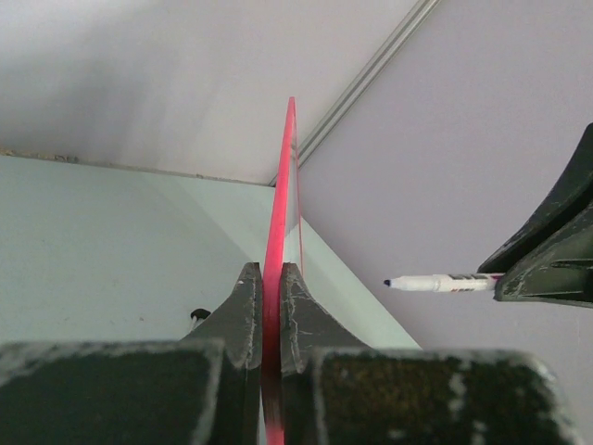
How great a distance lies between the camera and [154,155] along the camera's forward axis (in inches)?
25.34

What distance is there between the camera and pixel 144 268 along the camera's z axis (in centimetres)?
46.2

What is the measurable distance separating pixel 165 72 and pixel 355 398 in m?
0.59

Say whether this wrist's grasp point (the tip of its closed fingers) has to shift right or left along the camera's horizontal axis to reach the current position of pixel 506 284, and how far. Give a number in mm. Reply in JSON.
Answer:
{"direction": "right", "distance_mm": 127}

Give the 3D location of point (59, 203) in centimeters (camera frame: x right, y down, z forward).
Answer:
(-27.4, -2.2, 44.6)

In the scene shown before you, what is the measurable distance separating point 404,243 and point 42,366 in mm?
899

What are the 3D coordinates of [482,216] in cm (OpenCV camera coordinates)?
(37.7, -1.2, 82.4)

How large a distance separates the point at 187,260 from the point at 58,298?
0.19m

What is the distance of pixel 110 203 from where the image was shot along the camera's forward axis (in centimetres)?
51.0

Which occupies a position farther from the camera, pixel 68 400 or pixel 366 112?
pixel 366 112

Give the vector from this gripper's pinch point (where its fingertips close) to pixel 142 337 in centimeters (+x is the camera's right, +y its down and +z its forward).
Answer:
(-14.4, 9.4, 23.5)

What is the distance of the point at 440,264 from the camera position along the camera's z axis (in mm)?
860

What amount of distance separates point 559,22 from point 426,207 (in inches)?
16.42

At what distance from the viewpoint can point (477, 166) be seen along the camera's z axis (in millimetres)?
827

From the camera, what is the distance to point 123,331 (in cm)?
37.4

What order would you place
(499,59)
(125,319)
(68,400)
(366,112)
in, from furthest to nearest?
(366,112), (499,59), (125,319), (68,400)

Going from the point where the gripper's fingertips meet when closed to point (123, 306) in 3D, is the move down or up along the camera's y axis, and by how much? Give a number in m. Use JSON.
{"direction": "down", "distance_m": 0.066}

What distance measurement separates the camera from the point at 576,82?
2.469ft

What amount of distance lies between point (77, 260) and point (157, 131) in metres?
0.28

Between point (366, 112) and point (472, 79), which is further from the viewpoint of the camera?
point (366, 112)

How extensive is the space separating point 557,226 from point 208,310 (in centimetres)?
37.2

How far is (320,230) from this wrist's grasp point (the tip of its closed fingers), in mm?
834

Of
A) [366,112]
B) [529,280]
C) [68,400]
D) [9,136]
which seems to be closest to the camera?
[68,400]

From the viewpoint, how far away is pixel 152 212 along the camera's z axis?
0.56m

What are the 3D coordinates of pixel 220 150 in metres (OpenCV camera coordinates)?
(-0.147, -0.137, 0.755)

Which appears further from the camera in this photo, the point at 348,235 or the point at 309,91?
the point at 348,235

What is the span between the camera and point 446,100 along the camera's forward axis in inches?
33.56
